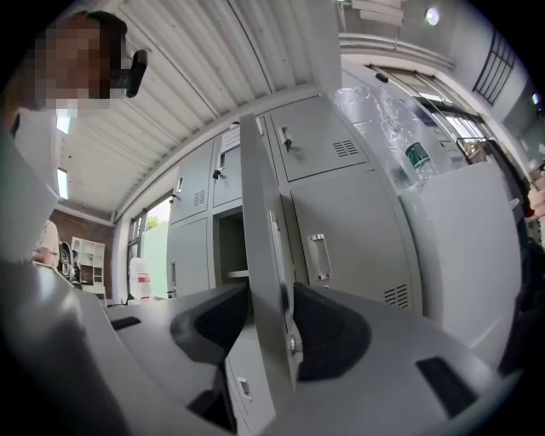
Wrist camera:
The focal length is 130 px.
[request] Let me know the depth of pixel [191, 216]. [inches]
[reply] That's 19.4 inches.
[request] What depth would a depth sensor at the camera report for pixel [366, 232], in inches?
[reply] It's roughly 10.6 inches from the lens.
[request] I want to know how far the open locker door located at [258, 214] is from the camera. [inches]
[reply] It's about 4.2 inches away.
